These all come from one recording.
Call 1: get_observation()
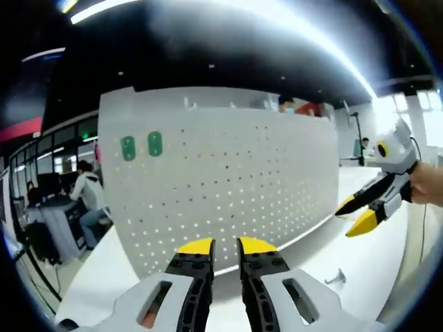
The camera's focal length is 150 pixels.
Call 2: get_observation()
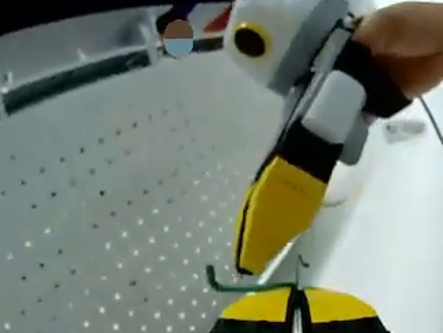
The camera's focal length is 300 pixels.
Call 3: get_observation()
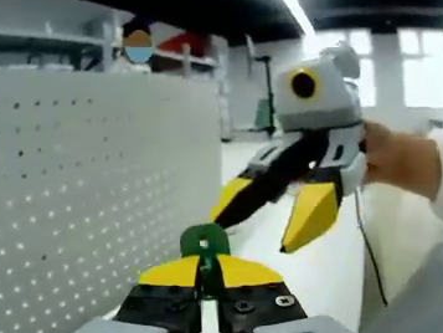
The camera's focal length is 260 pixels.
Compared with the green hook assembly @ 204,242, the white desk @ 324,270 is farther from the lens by 0.33 meters.
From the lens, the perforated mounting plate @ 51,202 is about 0.26 meters away.
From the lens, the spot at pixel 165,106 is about 0.44 meters away.
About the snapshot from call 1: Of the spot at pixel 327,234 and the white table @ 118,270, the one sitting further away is the spot at pixel 327,234.
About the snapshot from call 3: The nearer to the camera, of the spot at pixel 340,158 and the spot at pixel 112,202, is the spot at pixel 340,158.
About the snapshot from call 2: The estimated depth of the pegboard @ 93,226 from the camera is 0.30 meters.
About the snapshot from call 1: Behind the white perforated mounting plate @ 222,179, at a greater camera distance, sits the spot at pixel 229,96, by 2.69 meters.
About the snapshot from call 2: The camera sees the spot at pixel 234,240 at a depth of 0.43 meters.
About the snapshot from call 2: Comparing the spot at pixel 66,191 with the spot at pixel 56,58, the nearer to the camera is the spot at pixel 66,191.
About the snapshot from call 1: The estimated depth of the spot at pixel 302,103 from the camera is 3.58 meters.
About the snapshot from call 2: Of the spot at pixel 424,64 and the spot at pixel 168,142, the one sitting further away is the spot at pixel 168,142.
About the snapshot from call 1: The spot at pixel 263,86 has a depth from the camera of 2.95 meters.
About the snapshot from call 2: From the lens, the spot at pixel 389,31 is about 0.14 meters away.
